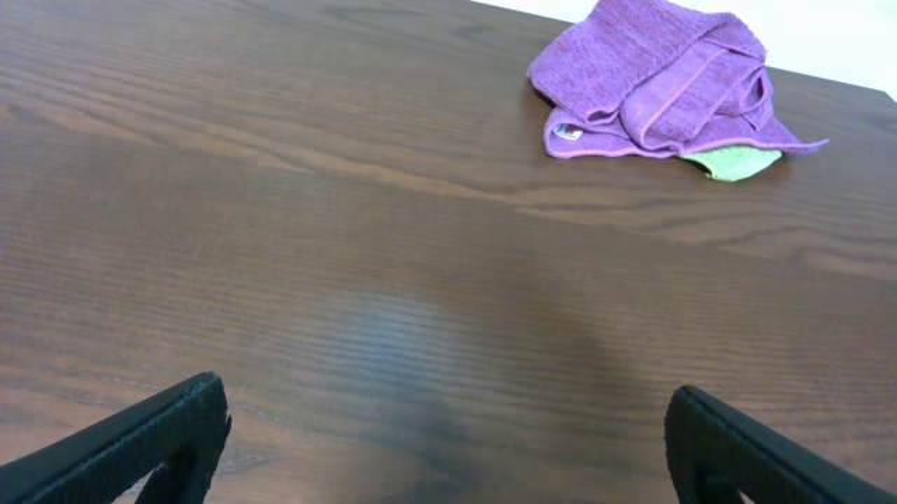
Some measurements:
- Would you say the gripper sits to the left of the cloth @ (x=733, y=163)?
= Yes
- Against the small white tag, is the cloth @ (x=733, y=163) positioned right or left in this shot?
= right
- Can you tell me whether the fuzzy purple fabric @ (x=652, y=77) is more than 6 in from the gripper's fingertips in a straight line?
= Yes
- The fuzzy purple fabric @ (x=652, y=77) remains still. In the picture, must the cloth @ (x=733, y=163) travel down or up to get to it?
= up
